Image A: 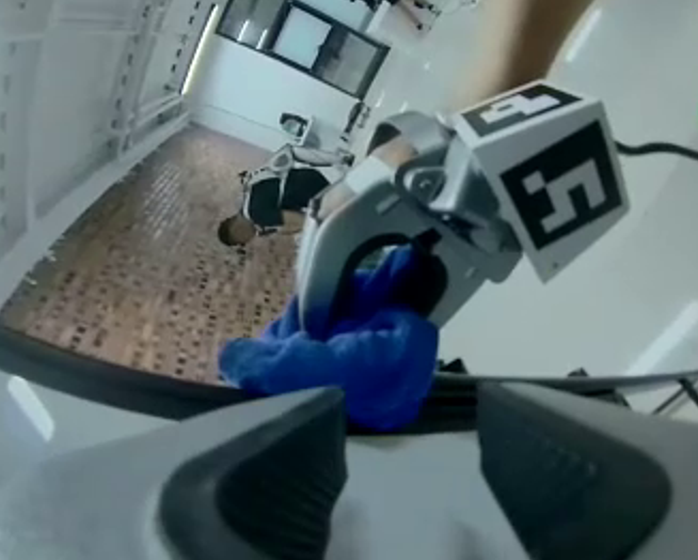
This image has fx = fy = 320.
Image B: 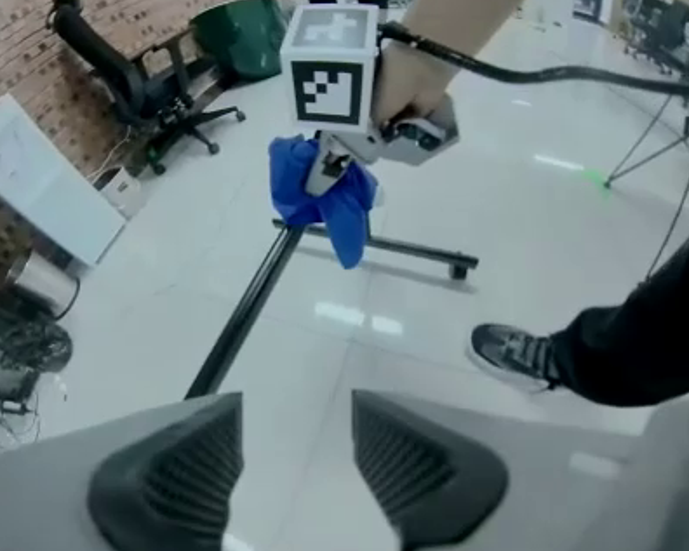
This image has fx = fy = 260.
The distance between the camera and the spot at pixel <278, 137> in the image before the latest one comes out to 4.6 m.
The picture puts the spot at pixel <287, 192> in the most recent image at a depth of 0.3 m.
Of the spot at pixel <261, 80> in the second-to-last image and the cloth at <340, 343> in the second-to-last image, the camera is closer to the cloth at <340, 343> in the second-to-last image.
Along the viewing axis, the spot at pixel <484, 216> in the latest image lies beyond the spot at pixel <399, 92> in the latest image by 0.5 m.
